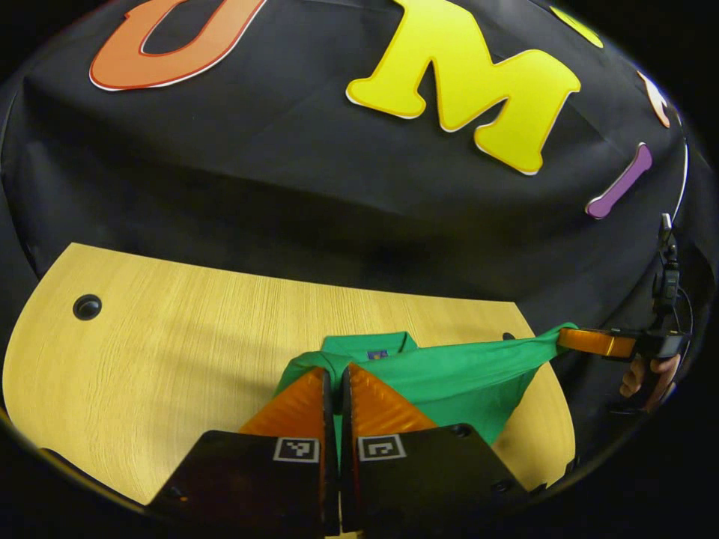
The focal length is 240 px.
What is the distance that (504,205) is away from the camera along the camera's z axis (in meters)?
0.37

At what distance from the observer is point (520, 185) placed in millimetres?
341

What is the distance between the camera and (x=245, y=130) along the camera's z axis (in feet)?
0.68

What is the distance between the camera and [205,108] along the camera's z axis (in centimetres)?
16.8

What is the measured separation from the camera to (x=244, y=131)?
20.7 centimetres

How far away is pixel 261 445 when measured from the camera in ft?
0.20

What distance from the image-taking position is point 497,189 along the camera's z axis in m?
0.35

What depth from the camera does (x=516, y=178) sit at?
33.4cm
